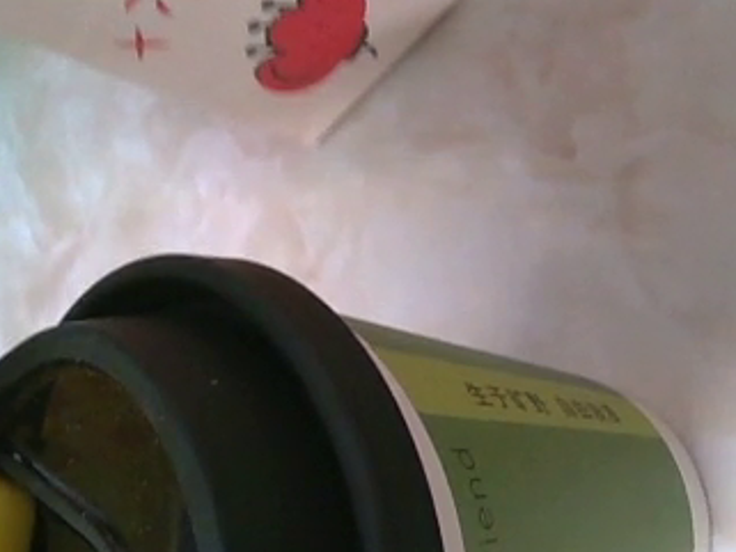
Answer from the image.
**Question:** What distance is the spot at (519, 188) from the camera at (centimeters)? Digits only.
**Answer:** 21.9

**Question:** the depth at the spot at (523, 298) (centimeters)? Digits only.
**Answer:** 21.4

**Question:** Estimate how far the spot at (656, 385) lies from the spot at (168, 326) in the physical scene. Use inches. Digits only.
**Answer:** 4.6

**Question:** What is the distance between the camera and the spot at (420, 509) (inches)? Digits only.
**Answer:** 3.7

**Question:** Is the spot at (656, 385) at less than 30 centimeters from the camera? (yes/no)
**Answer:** Yes.

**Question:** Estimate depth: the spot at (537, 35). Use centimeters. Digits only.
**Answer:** 22.0

